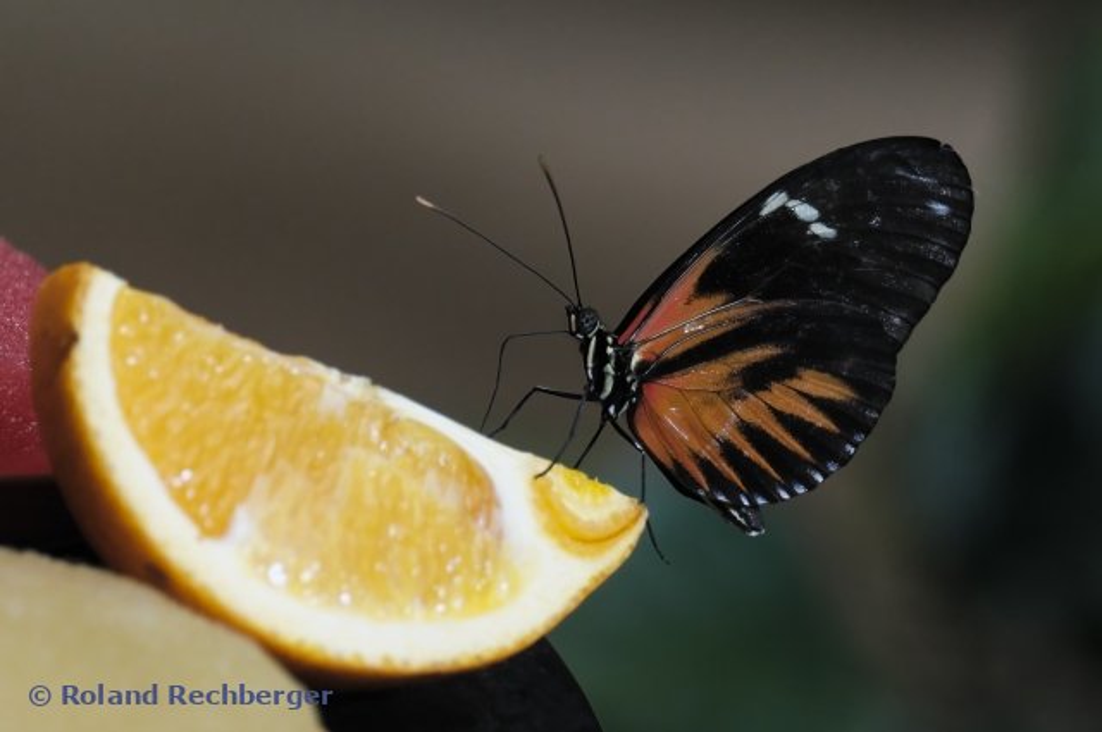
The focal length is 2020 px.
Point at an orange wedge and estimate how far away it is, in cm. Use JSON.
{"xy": [305, 491], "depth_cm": 21.5}
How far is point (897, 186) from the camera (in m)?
0.306
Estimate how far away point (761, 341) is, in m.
0.317
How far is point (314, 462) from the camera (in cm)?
21.8
